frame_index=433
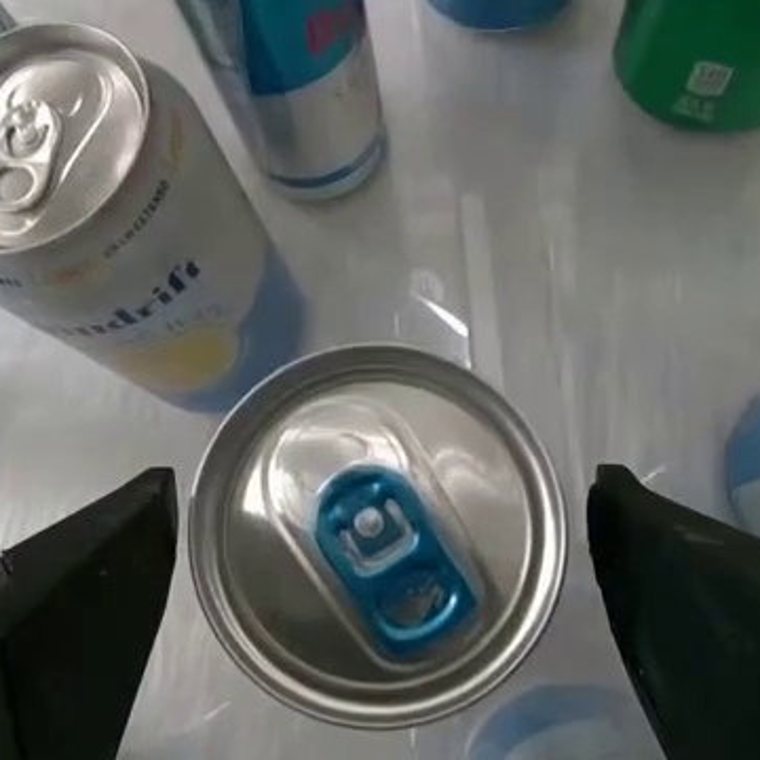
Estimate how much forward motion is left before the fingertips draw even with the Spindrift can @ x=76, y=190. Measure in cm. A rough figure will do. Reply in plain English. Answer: 4 cm from the fingertips.
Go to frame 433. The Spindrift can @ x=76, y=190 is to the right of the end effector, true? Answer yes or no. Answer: No
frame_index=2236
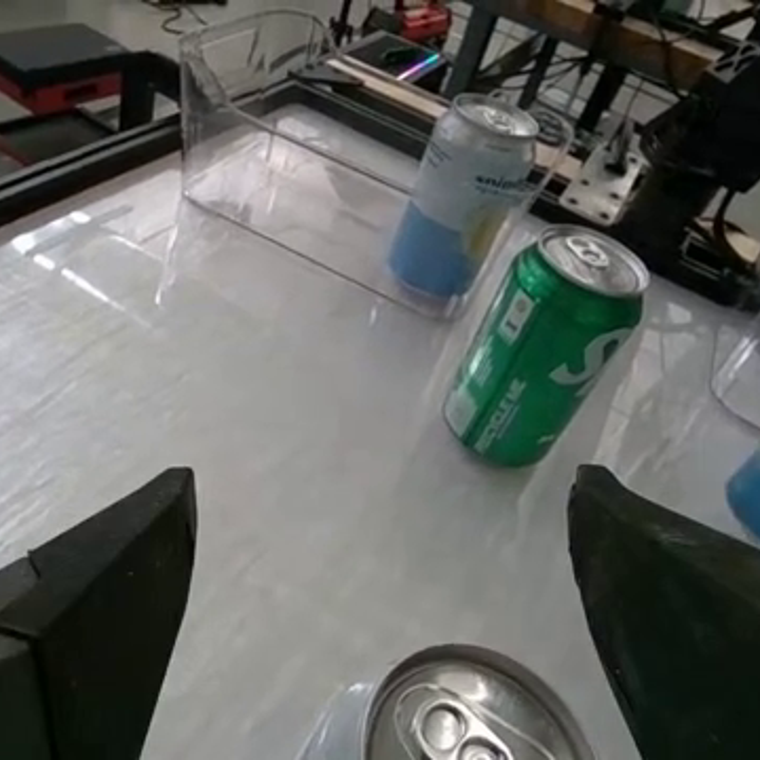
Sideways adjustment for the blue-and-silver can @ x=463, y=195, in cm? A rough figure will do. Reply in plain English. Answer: It's 7 cm right.
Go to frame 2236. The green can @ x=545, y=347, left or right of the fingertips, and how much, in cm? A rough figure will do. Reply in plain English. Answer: 9 cm right, approximately.
